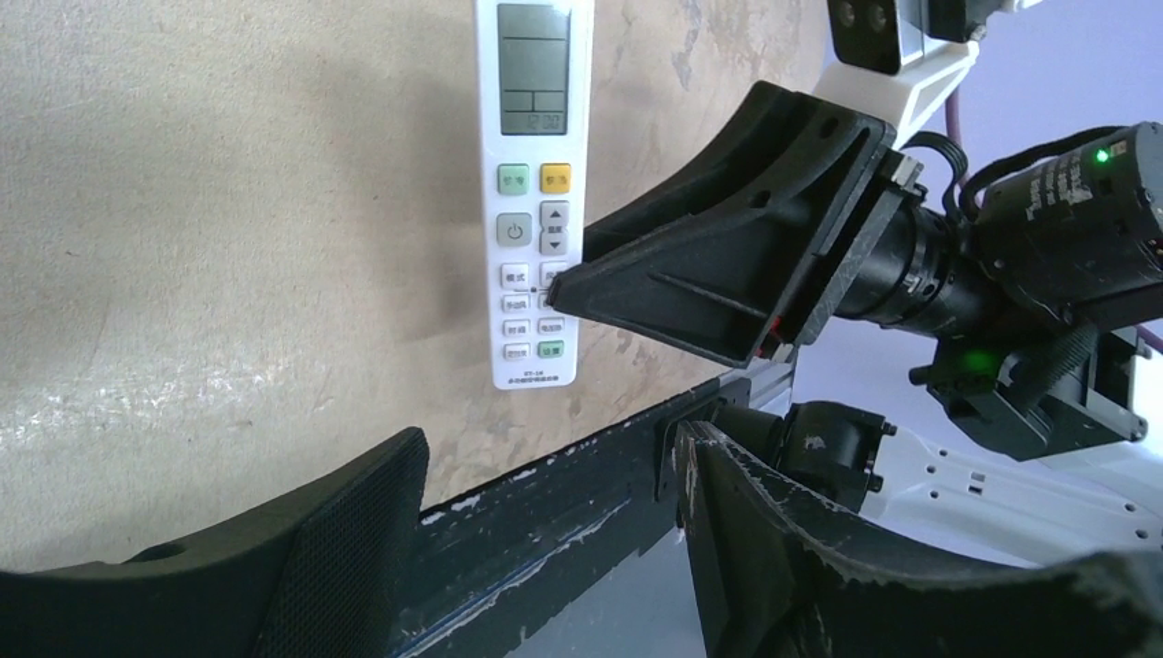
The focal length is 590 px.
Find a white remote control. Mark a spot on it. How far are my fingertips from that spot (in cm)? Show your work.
Where the fingertips would meet: pixel (558, 431), depth ~ 14.8 cm
White remote control: pixel (535, 33), depth ~ 17.1 cm
Forward = object depth - fingertip depth = 17.1 - 14.8 = 2.3 cm
Right of the fingertips ~ -0.8 cm
Down from the fingertips ~ -11.2 cm
Distance = sqrt(forward**2 + right**2 + down**2) = sqrt(2.3**2 + (-0.8)**2 + (-11.2)**2) = 11.5 cm
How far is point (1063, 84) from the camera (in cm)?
58.9
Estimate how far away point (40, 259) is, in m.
0.146
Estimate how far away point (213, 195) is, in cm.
17.6
